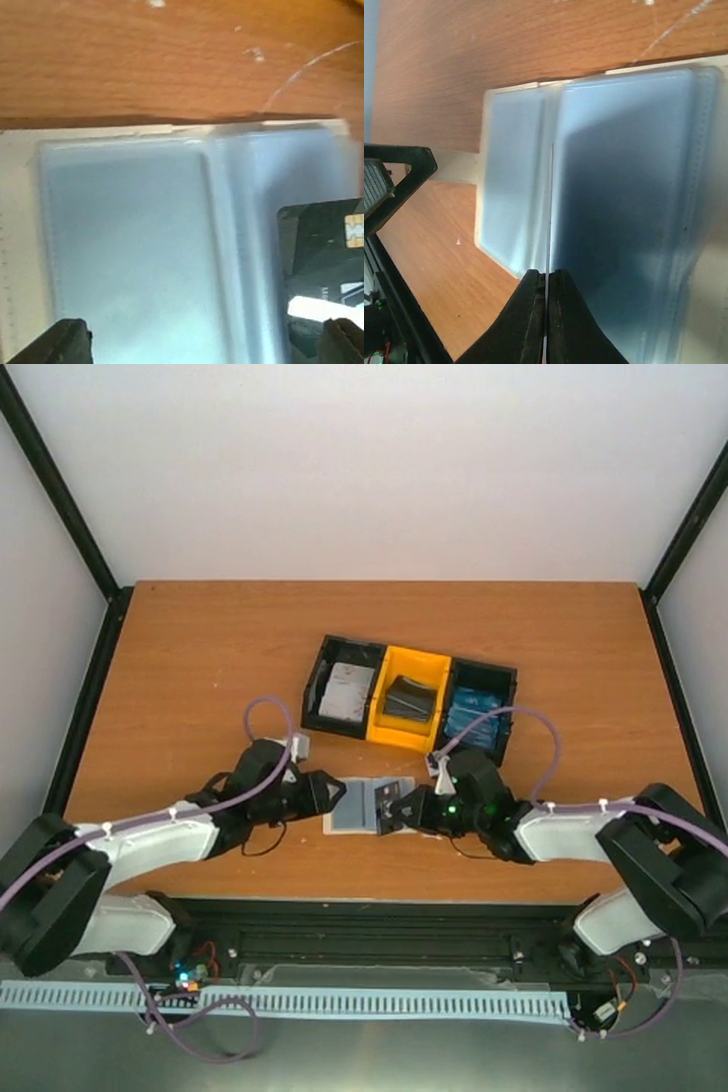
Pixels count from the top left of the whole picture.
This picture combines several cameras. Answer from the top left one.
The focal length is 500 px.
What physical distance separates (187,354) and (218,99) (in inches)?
3.41

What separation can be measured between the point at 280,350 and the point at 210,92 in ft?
0.31

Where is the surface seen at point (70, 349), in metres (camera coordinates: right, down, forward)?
(-0.019, 0.028, 0.087)

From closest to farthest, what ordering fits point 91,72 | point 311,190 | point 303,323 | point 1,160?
point 1,160
point 91,72
point 303,323
point 311,190

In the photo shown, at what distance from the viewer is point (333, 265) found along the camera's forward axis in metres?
0.16

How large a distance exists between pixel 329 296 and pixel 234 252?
1.37 inches

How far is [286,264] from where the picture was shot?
6.54 inches

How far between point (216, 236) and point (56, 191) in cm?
5.7

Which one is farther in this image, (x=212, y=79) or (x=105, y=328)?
(x=212, y=79)

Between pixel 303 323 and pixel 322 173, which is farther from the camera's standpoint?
pixel 322 173

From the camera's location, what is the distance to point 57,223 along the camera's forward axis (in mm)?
132

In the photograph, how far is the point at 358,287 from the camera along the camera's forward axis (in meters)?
0.17

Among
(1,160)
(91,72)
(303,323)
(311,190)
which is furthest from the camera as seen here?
(311,190)

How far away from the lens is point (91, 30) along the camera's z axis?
5.83 inches

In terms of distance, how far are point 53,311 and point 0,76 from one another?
2.46 inches

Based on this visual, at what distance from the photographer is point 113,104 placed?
5.94 inches

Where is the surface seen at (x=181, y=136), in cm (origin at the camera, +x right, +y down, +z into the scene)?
(0.0, -1.5, 16.2)

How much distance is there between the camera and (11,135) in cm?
12.9

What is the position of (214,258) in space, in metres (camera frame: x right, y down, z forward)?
(0.011, 0.025, 0.163)

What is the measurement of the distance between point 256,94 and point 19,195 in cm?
10.1

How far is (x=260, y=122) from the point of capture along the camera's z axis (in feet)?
0.63

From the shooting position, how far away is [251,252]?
0.568 feet
